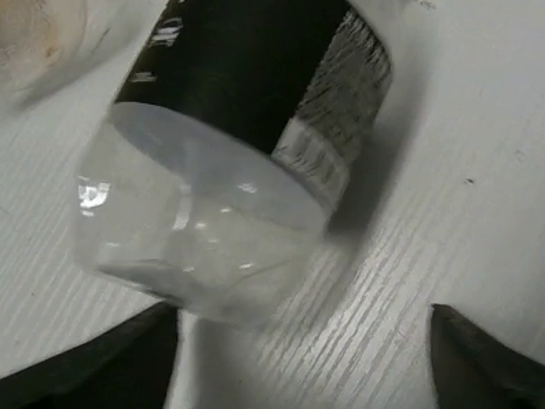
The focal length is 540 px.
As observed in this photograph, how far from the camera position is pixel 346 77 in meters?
0.116

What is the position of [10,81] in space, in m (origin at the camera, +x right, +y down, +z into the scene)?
(-0.088, -0.041, 0.195)

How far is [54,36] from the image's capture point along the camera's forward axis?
7.60 inches

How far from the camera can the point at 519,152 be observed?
15.2cm

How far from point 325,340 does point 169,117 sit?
77 millimetres

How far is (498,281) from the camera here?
14.3 centimetres

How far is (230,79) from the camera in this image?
0.364 feet

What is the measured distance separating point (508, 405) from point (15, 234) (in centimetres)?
16.6

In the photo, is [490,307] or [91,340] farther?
[490,307]

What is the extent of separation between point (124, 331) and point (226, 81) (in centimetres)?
5.7

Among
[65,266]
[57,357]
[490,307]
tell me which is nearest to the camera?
[57,357]

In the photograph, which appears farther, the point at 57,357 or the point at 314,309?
the point at 314,309

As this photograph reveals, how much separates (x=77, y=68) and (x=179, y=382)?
11.7 cm

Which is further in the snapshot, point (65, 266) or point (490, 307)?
point (65, 266)

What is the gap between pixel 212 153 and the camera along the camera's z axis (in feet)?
0.357

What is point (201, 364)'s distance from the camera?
15.9cm

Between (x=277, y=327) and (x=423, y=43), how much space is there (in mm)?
99

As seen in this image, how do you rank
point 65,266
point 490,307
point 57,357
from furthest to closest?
point 65,266, point 490,307, point 57,357

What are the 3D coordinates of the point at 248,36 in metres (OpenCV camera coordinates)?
(-0.005, -0.034, 0.113)

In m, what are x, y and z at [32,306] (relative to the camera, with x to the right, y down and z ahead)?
(-0.077, 0.033, 0.180)

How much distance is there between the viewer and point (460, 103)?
16.1 cm

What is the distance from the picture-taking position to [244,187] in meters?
0.109

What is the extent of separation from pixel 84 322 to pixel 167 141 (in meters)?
0.088
